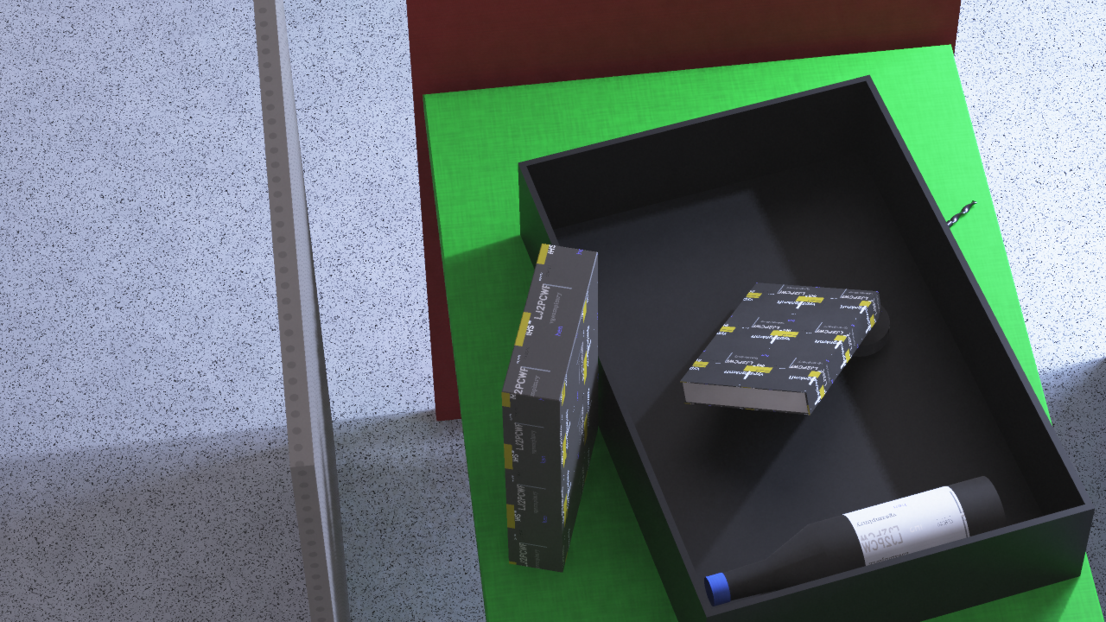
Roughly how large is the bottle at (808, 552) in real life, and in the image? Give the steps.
Real span ≈ 30.6 cm
Edges: (704, 582), (999, 499)
Apparent span = √((999 − 704)² + (582 − 499)²) = 306 px
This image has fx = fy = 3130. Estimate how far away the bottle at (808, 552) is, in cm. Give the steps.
Depth = focal length × real span / apparent span = 3130 × 30.6 / 306 = 313.0 cm
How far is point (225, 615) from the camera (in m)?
3.88
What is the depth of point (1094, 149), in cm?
433.8
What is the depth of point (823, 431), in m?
3.24
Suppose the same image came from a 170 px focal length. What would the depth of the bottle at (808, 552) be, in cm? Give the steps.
Depth = focal length × real span / apparent span = 170 × 30.6 / 306 = 17.0 cm
